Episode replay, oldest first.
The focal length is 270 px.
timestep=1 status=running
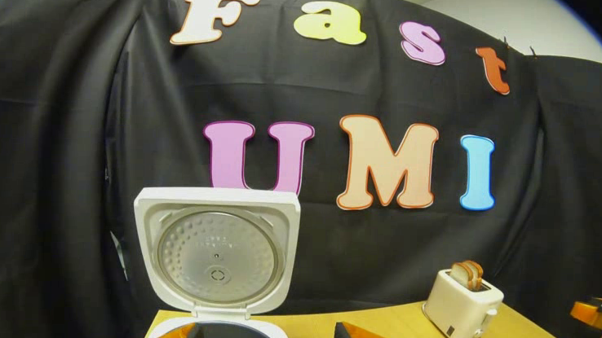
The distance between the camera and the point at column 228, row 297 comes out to 35.4 centimeters.
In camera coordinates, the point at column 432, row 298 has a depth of 59.6 centimeters.
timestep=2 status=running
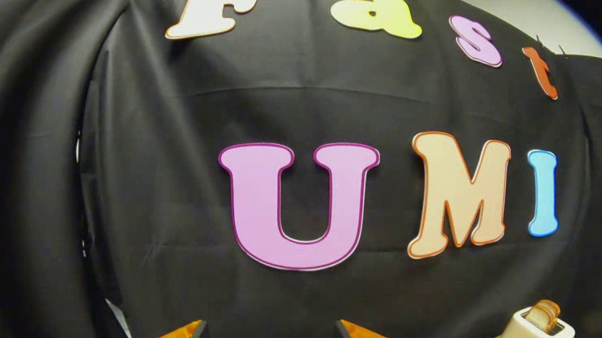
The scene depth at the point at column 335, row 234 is 46.9 centimeters.
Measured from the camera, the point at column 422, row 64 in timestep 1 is 73.3 centimeters away.
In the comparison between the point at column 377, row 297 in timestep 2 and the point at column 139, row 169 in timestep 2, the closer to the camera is the point at column 139, row 169 in timestep 2.
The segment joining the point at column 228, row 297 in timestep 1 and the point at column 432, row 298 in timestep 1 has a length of 59.2 centimeters.
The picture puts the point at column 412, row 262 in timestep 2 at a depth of 48.1 centimeters.
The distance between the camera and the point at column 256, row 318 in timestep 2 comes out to 43.7 centimeters.
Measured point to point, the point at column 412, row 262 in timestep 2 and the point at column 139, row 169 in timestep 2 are 58.1 centimeters apart.
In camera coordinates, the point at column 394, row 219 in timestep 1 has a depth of 73.2 centimeters.
